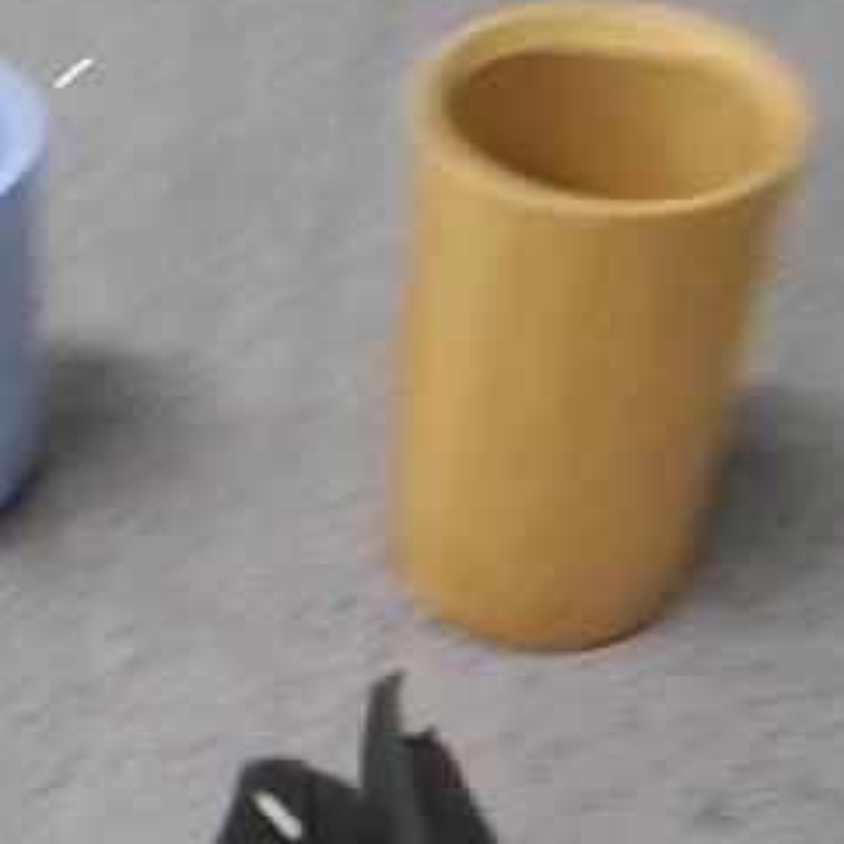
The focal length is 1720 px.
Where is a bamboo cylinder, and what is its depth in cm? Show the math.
Pixel: (604, 145)
Edges: (578, 646), (618, 3)
Apparent size = sqrt((618 - 578)^2 + (646 - 3)^2) = 644 px
Physical size ≈ 15.0 cm
Distance from the camera = focal length * physical size / apparent size = 1720 * 15.0 / 644 = 40.1 cm
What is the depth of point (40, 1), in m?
0.653
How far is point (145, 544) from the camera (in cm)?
44.6
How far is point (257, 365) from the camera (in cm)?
49.8
